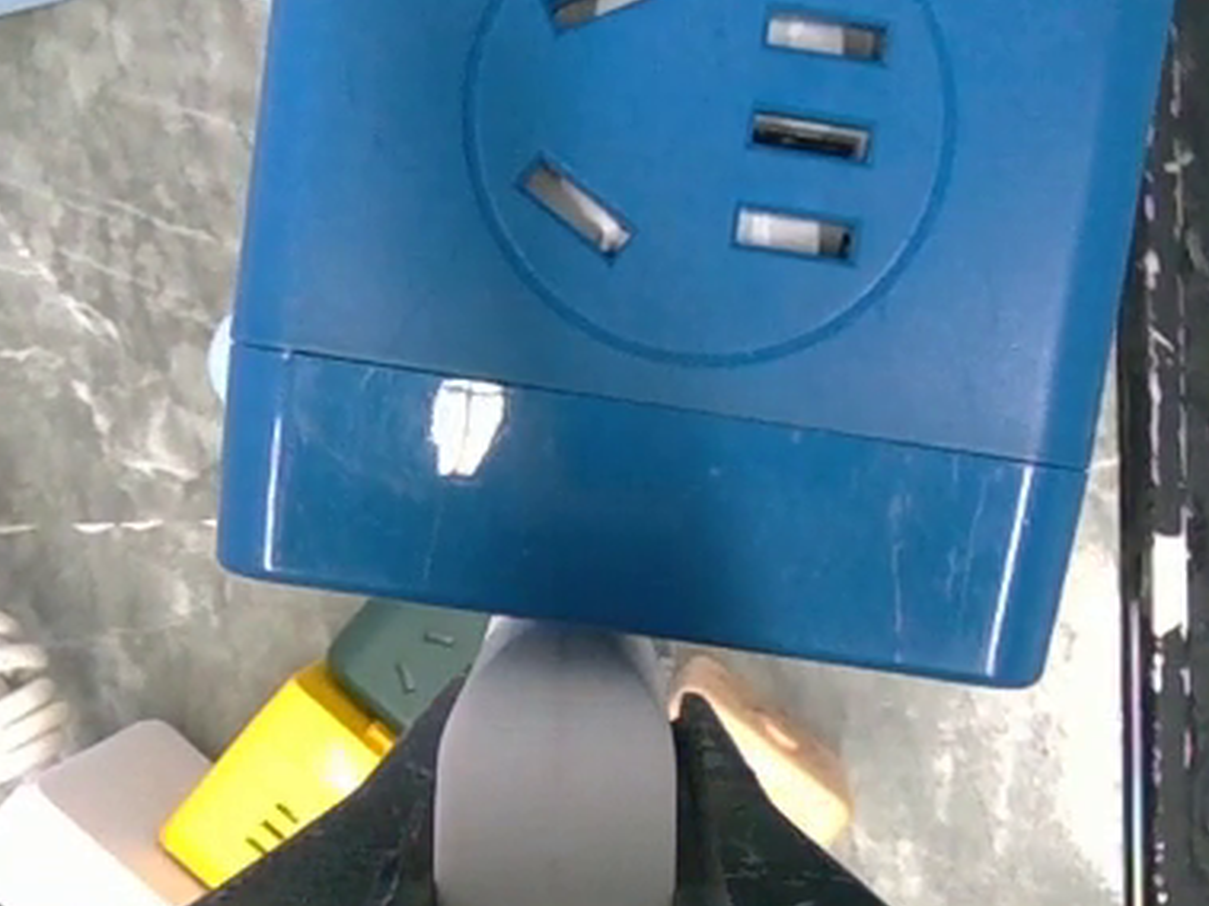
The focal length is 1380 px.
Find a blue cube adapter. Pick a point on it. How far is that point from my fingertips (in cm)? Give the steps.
Where the fingertips would meet: at (590, 716), depth ≈ 14.9 cm
Blue cube adapter: at (722, 36), depth ≈ 8.8 cm
Ahead = object depth - fingertip depth = 8.8 - 14.9 = -6.1 cm
Right of the fingertips ≈ 1.1 cm
Down from the fingertips ≈ -5.0 cm
Distance = √(ahead² + right² + down²) = √((-6.1)² + 1.1² + (-5.0)²) = 8.0 cm
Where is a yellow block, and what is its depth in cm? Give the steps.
Position in the image: (307, 751)
Edges: (187, 870), (354, 703)
Span in the image = √((354 - 187)² + (870 - 703)²) = 236 px
Physical span ≈ 6.2 cm
Depth = focal length × physical span / span in the image = 1380 × 6.2 / 236 = 36.3 cm
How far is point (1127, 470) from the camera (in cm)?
41.1
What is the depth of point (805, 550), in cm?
9.2
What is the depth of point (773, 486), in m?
0.091
